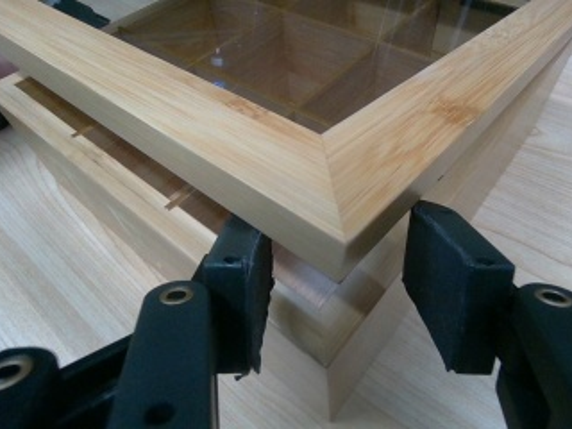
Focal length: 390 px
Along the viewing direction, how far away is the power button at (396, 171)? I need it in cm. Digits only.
no power button in view
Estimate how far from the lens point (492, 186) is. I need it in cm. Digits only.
22.3
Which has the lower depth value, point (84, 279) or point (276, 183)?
point (276, 183)
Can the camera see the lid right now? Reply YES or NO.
YES
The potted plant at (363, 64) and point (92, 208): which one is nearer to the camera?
no potted plant visible
